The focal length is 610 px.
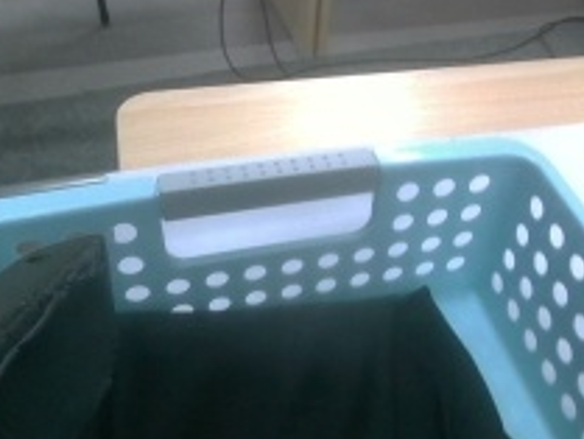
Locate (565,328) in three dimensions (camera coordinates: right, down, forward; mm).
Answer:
(101, 40, 217)

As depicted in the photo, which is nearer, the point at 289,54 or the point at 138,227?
the point at 138,227

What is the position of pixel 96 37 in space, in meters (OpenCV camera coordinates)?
(-0.500, -0.467, 1.589)

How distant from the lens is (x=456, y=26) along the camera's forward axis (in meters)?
1.769

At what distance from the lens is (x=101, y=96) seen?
1431 millimetres

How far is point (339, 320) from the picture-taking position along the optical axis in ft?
0.775

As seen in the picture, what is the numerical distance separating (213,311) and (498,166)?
0.124m

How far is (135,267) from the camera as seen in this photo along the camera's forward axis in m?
0.225

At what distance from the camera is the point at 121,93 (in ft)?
4.742

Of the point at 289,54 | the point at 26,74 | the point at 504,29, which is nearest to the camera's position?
the point at 26,74

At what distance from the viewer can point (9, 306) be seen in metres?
0.073

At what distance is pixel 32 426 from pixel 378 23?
5.928ft

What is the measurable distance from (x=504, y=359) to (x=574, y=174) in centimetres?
14.7

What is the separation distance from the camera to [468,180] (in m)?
0.234

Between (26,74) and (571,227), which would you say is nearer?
(571,227)

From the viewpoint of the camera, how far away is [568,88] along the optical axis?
1.467 ft

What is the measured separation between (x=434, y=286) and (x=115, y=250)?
141 millimetres

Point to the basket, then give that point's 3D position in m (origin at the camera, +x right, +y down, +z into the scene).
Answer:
(574, 306), at (0.102, 0.031, 0.212)
